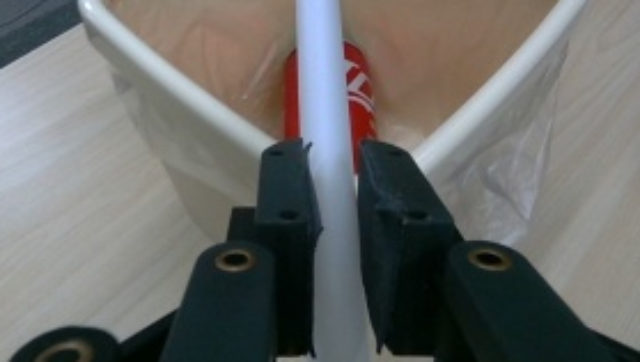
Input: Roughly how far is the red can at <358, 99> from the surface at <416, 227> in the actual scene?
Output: Around 0.207 m.
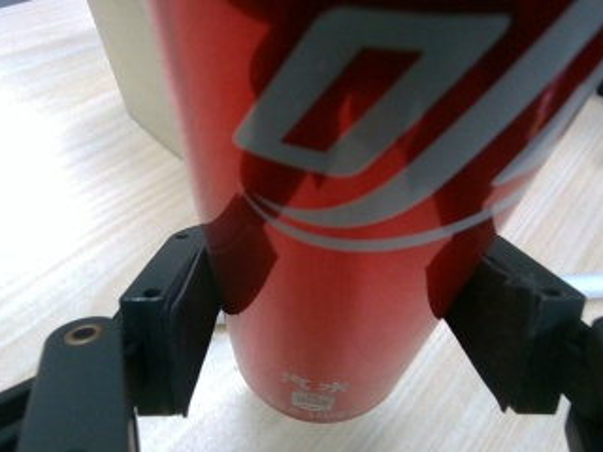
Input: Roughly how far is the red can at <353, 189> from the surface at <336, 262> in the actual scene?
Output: Around 0.014 m.
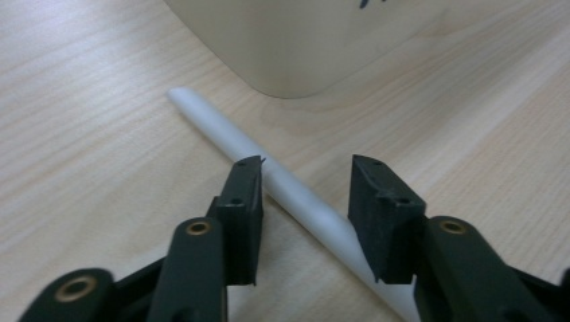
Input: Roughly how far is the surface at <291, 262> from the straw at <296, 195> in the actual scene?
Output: Around 0.024 m.
